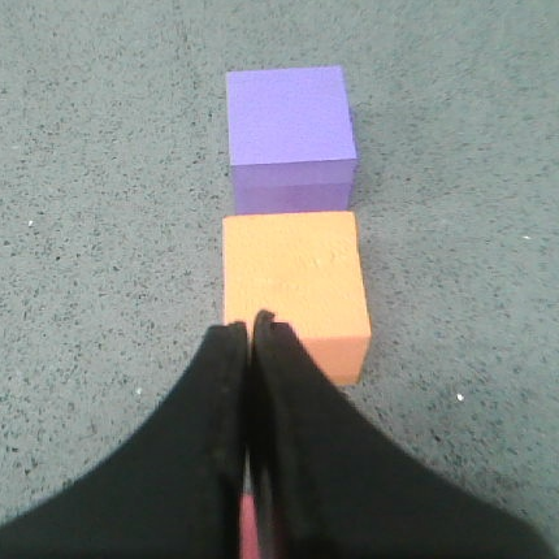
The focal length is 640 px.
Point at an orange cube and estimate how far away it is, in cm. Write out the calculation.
Pixel: (291, 265)
Endpoints: (224, 302), (365, 297)
Span in pixels = √((365 - 224)² + (302 - 297)²) = 141 px
Physical span ≈ 5.9 cm
Distance = focal length × physical span / span in pixels = 640 × 5.9 / 141 = 26.8 cm
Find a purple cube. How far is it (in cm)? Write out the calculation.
Pixel: (291, 137)
Endpoints: (229, 144), (352, 137)
Span in pixels = √((352 - 229)² + (144 - 137)²) = 123 px
Physical span ≈ 6.0 cm
Distance = focal length × physical span / span in pixels = 640 × 6.0 / 123 = 31.2 cm
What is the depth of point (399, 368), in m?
0.31
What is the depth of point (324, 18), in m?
0.44
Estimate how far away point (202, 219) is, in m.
0.36
